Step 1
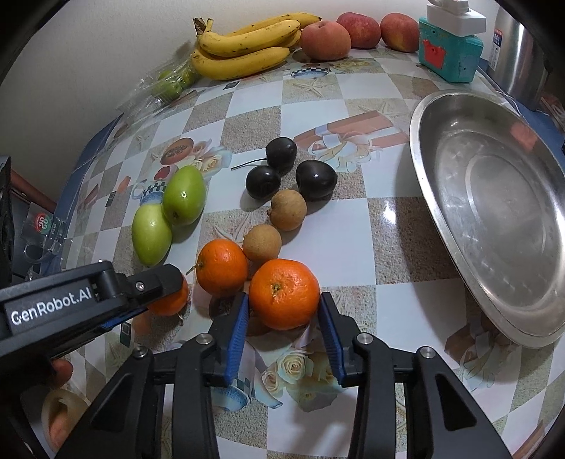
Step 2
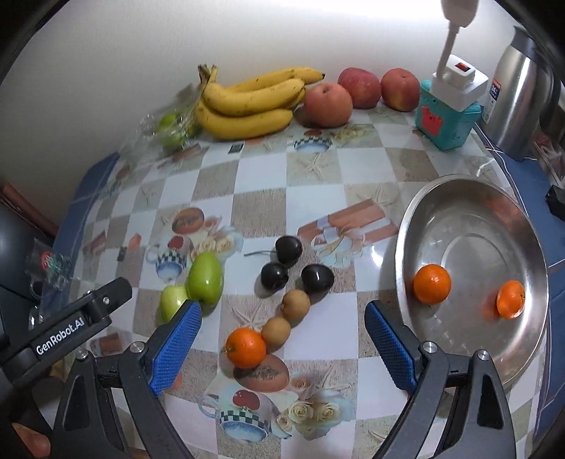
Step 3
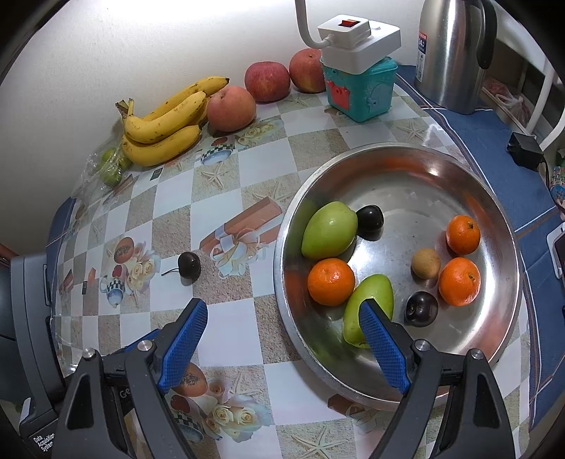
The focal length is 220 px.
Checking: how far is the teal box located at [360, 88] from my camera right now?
The camera sees the teal box located at [360, 88] at a depth of 190 mm.
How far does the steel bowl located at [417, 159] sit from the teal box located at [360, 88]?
In the real scene, the teal box located at [360, 88] and the steel bowl located at [417, 159] are separated by 104 mm, point to point.
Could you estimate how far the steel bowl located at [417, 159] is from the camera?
The z-distance from the camera to the steel bowl located at [417, 159] is 176 mm.
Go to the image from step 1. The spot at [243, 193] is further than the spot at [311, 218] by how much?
The spot at [243, 193] is more remote from the camera than the spot at [311, 218] by 23 mm.
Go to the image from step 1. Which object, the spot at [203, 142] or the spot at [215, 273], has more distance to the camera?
As for the spot at [203, 142] and the spot at [215, 273], the farther away is the spot at [203, 142].
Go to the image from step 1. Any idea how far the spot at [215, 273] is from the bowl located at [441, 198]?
Between the spot at [215, 273] and the bowl located at [441, 198], the distance is 164 mm.
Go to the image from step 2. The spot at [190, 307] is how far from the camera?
Along the camera's viewing axis, the spot at [190, 307] is 98 mm out.
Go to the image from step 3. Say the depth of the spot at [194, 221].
The z-distance from the camera to the spot at [194, 221] is 237 mm.
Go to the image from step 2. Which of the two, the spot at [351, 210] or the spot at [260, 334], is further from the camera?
Comparing the spot at [260, 334] and the spot at [351, 210], the more distant object is the spot at [351, 210].
